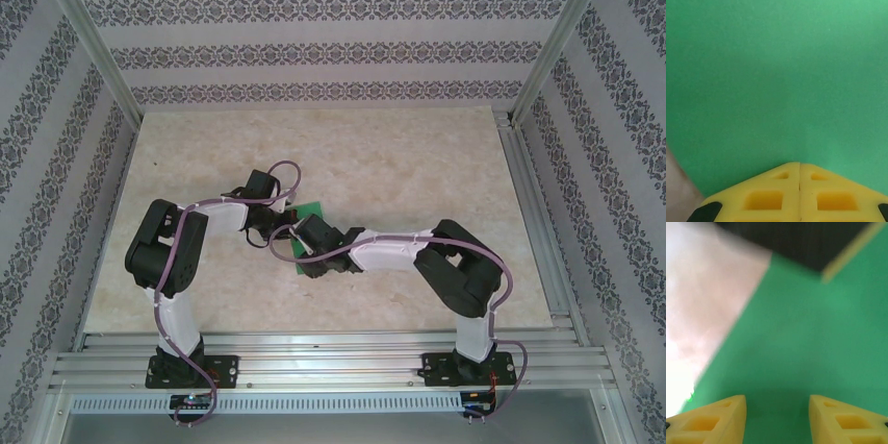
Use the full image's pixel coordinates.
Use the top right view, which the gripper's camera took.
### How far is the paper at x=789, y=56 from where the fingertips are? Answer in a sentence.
The paper at x=789, y=56 is located 4.5 cm from the end effector's fingertips.

